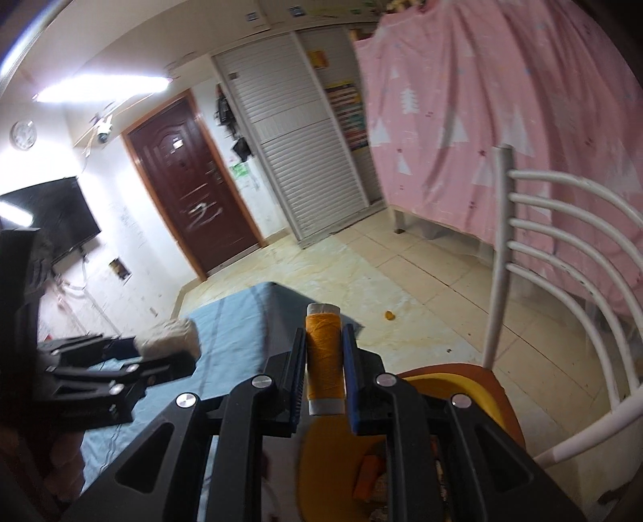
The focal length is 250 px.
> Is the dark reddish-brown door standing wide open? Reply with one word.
No
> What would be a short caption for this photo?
Gripper holding a spool of orange thread
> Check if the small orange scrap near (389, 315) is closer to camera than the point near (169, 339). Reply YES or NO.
NO
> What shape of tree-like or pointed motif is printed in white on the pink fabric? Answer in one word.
Triangles
